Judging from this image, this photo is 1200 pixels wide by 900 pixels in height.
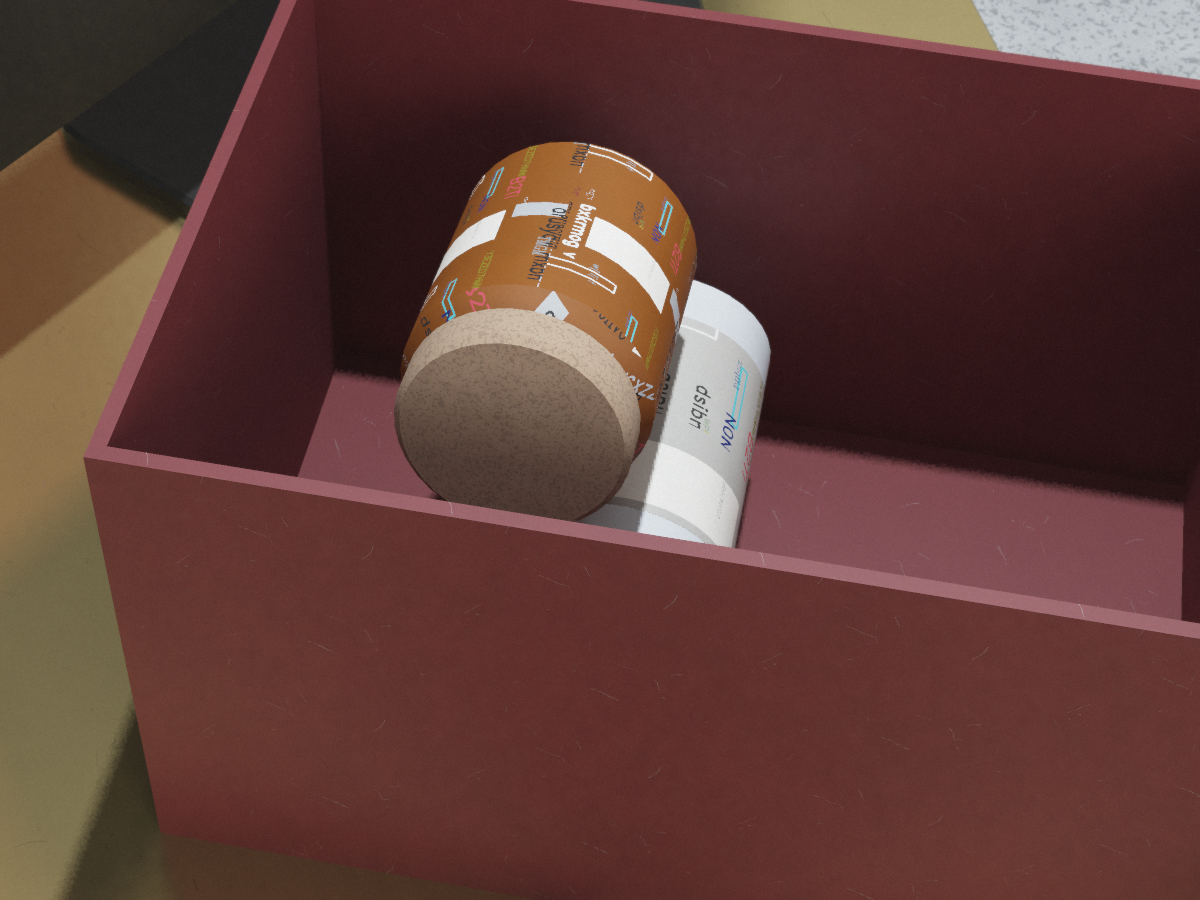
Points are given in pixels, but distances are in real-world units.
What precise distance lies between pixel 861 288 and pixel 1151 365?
96mm

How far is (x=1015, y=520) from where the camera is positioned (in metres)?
0.772

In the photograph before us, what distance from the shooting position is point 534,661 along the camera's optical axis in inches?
23.16

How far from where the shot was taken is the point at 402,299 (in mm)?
785

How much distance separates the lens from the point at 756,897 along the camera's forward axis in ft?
2.146

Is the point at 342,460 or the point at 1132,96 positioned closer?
the point at 1132,96

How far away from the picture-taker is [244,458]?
2.291 feet

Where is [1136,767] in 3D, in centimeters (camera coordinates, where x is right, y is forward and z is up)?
(13.2, 57.6, -7.8)

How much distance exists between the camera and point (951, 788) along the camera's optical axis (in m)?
0.597

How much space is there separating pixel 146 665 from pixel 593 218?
17.0 cm

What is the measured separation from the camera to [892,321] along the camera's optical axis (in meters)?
0.752

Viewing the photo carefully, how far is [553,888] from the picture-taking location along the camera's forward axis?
2.200 ft

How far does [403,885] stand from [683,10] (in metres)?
0.267

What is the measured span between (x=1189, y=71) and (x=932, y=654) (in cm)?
195.7

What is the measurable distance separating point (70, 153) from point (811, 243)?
30.6 centimetres

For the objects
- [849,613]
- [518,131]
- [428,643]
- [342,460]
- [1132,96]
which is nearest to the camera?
[849,613]

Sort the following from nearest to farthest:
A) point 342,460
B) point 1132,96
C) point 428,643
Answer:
point 428,643
point 1132,96
point 342,460

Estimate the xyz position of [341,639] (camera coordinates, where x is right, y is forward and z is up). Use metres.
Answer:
(-0.066, 0.596, -0.048)

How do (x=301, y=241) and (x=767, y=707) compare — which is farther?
(x=301, y=241)

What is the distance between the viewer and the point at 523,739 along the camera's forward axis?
0.616 m

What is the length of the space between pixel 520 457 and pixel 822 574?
0.107 m

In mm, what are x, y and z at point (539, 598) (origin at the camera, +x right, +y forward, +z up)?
(-15, 568, -36)
